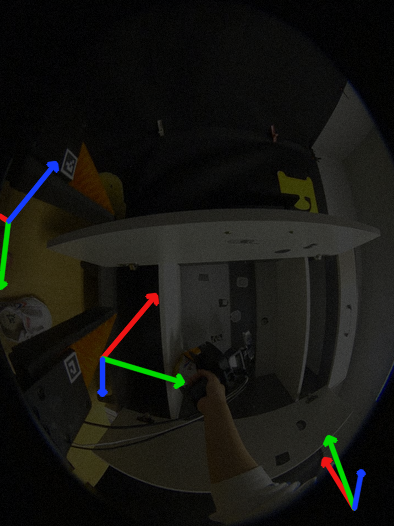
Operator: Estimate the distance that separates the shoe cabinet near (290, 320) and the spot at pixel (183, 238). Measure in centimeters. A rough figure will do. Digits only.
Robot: 53
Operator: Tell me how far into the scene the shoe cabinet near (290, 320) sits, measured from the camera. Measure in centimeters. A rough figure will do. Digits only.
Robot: 51
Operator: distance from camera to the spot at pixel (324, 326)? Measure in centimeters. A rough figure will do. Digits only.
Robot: 46
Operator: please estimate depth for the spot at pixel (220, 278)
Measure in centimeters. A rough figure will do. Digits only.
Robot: 68
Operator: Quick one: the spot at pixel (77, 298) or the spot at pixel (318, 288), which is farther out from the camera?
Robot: spot at pixel (318, 288)
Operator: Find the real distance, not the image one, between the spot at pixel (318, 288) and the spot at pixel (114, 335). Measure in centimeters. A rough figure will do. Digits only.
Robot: 82
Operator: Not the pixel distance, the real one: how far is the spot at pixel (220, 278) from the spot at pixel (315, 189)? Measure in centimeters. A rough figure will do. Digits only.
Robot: 92
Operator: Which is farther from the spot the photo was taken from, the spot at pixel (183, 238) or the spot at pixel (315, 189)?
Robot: spot at pixel (315, 189)
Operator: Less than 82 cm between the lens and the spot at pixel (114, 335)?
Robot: yes
